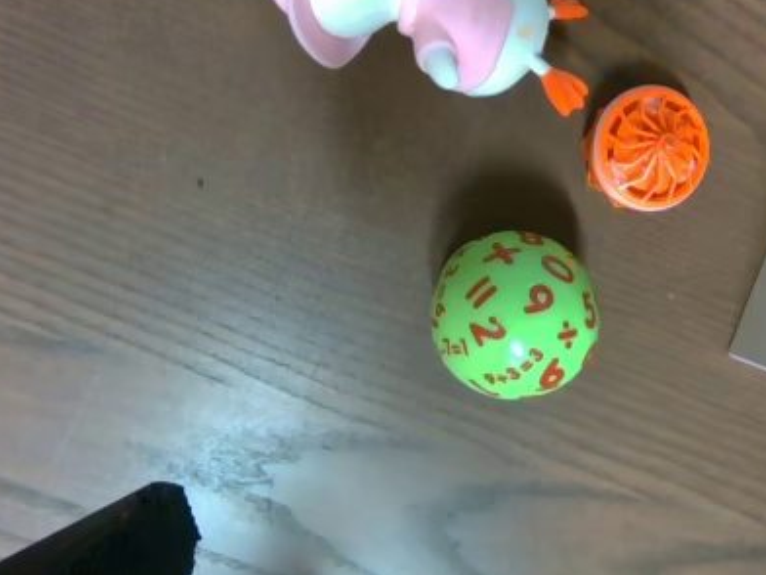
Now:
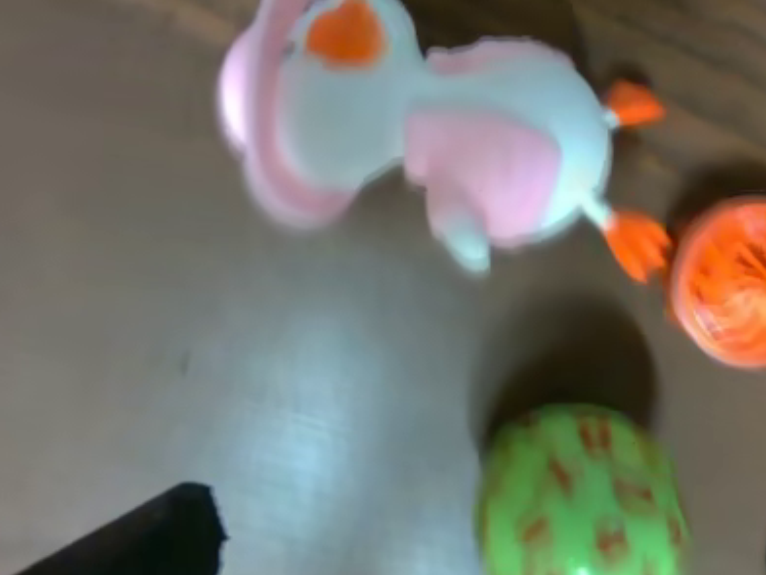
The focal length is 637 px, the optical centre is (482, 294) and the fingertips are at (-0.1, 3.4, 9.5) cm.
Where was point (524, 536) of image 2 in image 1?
[474, 297]
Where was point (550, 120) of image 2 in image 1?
out of view
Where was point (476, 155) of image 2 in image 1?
[453, 3]
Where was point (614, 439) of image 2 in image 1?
[546, 243]
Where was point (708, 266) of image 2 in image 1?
[618, 130]
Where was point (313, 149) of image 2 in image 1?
[333, 0]
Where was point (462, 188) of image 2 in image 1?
[441, 27]
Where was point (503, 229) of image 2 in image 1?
[469, 63]
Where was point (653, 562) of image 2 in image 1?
[573, 329]
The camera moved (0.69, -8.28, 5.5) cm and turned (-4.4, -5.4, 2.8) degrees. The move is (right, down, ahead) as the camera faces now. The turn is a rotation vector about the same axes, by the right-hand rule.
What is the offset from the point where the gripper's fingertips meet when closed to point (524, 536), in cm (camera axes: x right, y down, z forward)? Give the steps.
In image 1: (474, 297)
Lens distortion: small
Corrected for the turn = (474, 297) rotated by (4.4, 5.4, -2.8) degrees = (533, 247)
Parallax in y = 247 - 536 = -289 px
Pixels from centre = 247 - 294 = -47 px
Depth = (focal length * move down - pixels from centre * move ahead) / parallax = (637 * (-8.28) - (-47) * 5.5) / (-289) = (-5274.36 - (-258.5)) / (-289) = -5015.86 / (-289) = 17.4 cm
Right of the camera = (x - centre x) * depth / focal length = (524 - 482) * 17.4 / 637 = 1.1 cm
Down from the camera = (y - centre y) * depth / focal length = (536 - 294) * 17.4 / 637 = 6.6 cm
Offset = (right, down, depth) - fingertips = (1.1, 6.6, 17.4) - (-0.1, 3.4, 9.5) = (1.2, 3.2, 7.9) cm
Is that point where the fingertips would close? no
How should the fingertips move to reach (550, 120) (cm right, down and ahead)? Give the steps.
In image 1: out of view, so can't triangulate
Estimated depth ~ 15.8 cm
Right of the camera = (x - centre x) * depth / focal length = (550 - 482) * 15.8 / 637 = 1.7 cm
Down from the camera = (y - centre y) * depth / focal length = (120 - 294) * 15.8 / 637 = -4.3 cm
Offset = (right, down, depth) - fingertips = (1.7, -4.3, 15.8) - (-0.1, 3.4, 9.5) = (1.8, -7.7, 6.3) cm
Is that point where the fingertips would close? no
